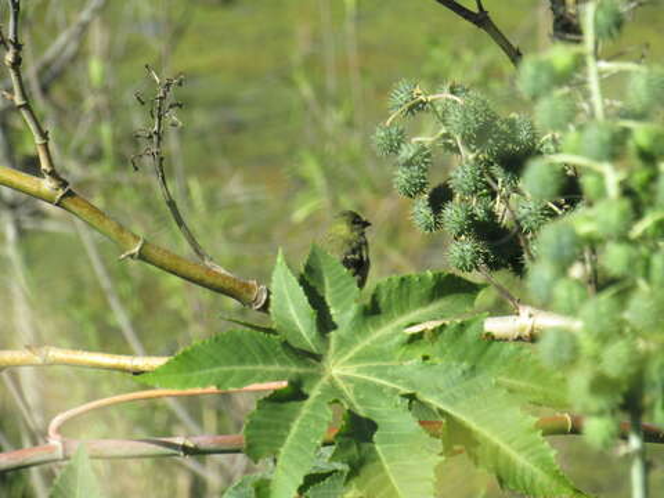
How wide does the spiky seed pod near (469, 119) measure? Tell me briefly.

The breadth of the spiky seed pod near (469, 119) is about 0.024 m.

